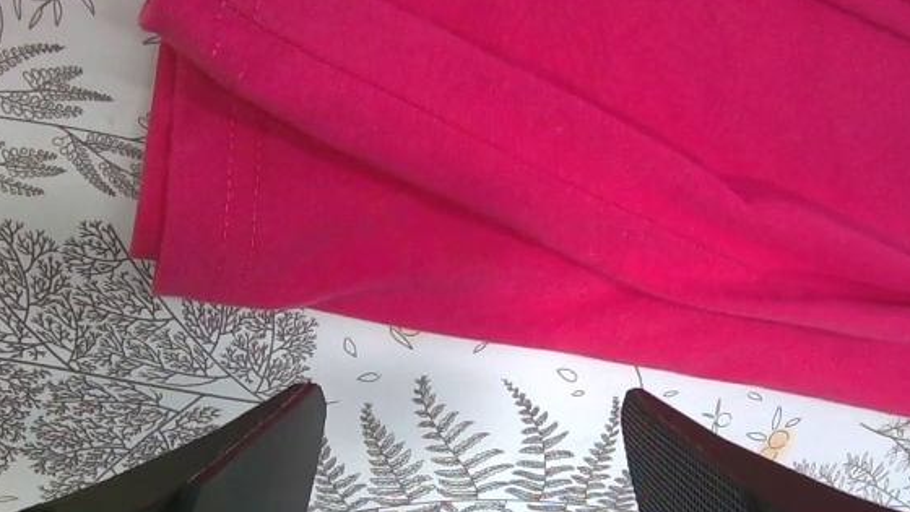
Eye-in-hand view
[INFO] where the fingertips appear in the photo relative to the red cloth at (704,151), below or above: below
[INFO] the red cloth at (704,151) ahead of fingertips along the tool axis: 8.2 cm
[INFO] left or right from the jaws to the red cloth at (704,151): right
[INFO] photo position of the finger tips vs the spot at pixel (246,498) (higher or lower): higher
